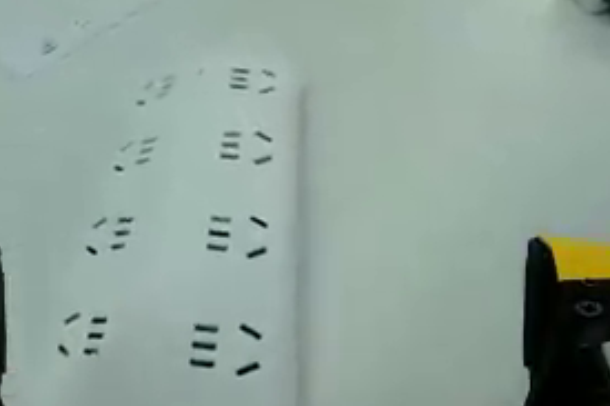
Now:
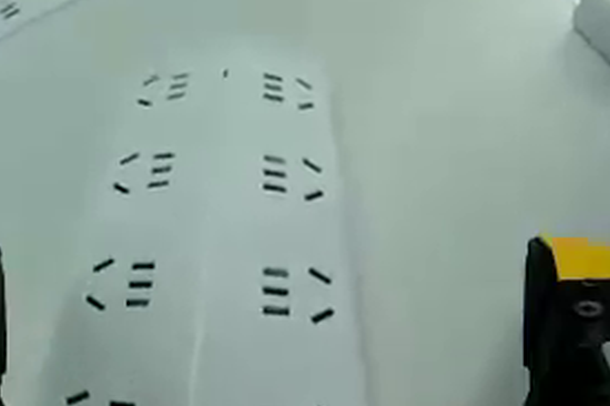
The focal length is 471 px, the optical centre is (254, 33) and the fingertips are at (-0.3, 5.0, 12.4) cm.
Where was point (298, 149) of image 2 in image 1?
[253, 125]
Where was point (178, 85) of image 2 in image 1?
[166, 85]
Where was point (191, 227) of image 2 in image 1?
[162, 191]
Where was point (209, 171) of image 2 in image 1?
[179, 148]
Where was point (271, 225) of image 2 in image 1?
[223, 184]
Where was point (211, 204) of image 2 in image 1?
[177, 172]
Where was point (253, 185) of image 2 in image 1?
[212, 155]
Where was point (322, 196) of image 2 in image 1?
[271, 161]
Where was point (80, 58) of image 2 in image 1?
[103, 78]
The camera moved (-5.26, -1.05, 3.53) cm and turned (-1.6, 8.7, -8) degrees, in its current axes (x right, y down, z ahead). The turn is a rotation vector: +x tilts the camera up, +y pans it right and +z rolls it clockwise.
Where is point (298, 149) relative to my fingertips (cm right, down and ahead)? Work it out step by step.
In image 1: (253, 125)
Lens distortion: small
With the camera's turn undone = (253, 125) rotated by (1.6, -8.7, 8) degrees = (169, 107)
Disparity in x = 169 - 298 = -129 px
Pixels from centre = 169 - 254 = -85 px
Depth = (focal length × move right - pixels from centre × move ahead) / disparity = (471 × (-5.26) - (-85) × 3.53) / (-129) = (-2477.46 - (-300.05)) / (-129) = -2177.41 / (-129) = 16.9 cm
Right of the camera = (x - centre x) × depth / focal length = (298 - 254) × 16.9 / 471 = 1.6 cm
Down from the camera = (y - centre y) × depth / focal length = (149 - 33) × 16.9 / 471 = 4.2 cm
Offset = (right, down, depth) - fingertips = (1.6, 4.2, 16.9) - (-0.3, 5.0, 12.4) = (1.9, -0.8, 4.5) cm
Between the fingers? no
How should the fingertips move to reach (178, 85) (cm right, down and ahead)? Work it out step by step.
In image 1: (166, 85)
Lens distortion: small
With the camera's turn undone = (166, 85) rotated by (1.6, -8.7, 8) degrees = (84, 55)
Disparity in x = 84 - 178 = -94 px
Pixels from centre = 84 - 254 = -170 px
Depth = (focal length × move right - pixels from centre × move ahead) / disparity = (471 × (-5.26) - (-170) × 3.53) / (-94) = (-2477.46 - (-600.1)) / (-94) = -1877.36 / (-94) = 20.0 cm
Right of the camera = (x - centre x) × depth / focal length = (178 - 254) × 20.0 / 471 = -3.2 cm
Down from the camera = (y - centre y) × depth / focal length = (85 - 33) × 20.0 / 471 = 2.2 cm
Offset = (right, down, depth) - fingertips = (-3.2, 2.2, 20.0) - (-0.3, 5.0, 12.4) = (-2.9, -2.8, 7.6) cm
Between the fingers? no
